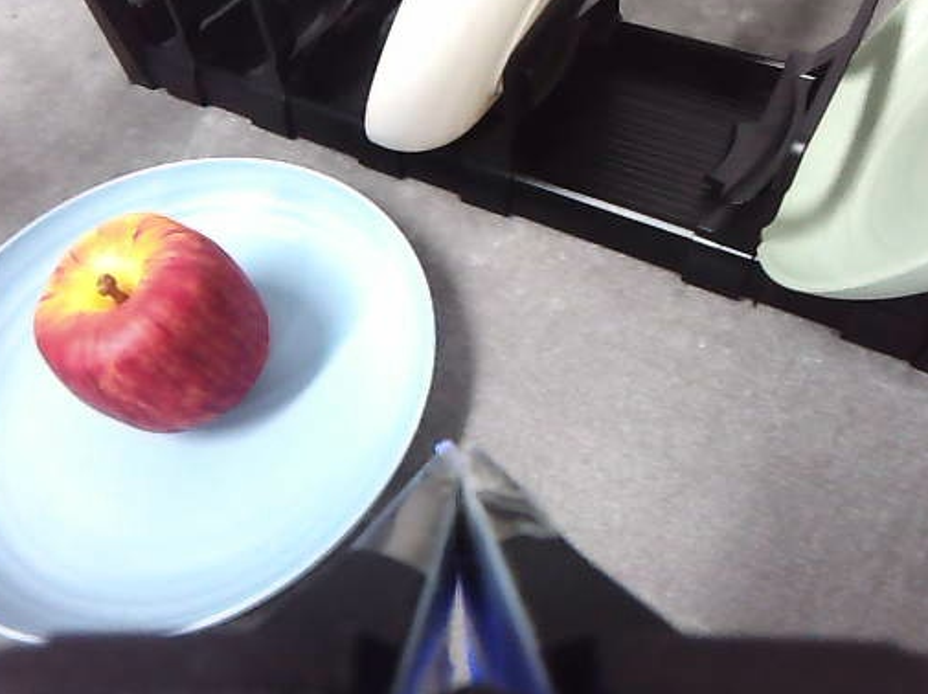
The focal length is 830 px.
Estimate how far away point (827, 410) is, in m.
0.286
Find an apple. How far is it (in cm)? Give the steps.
Location: (149, 320)
Edge pixels: (61, 263), (249, 388)
Size in the image = √((249 - 61)² + (388 - 263)²) = 226 px
Real size ≈ 7.4 cm
Depth = focal length × real size / size in the image = 830 × 7.4 / 226 = 27.2 cm
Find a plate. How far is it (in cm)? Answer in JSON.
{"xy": [48, 516], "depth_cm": 29.3}
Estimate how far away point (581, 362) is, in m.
0.307
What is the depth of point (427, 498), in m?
0.111
